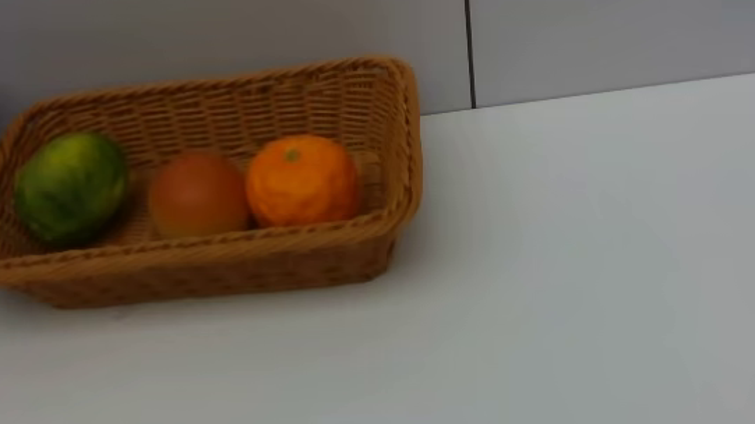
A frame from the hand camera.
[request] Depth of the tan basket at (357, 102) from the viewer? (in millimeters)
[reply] 648
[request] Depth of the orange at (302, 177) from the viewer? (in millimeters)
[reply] 550
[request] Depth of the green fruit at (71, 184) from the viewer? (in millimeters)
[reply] 574
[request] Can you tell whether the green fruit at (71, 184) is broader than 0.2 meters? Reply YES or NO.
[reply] NO.
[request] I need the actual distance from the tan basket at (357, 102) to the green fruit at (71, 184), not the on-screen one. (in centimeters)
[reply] 21.7
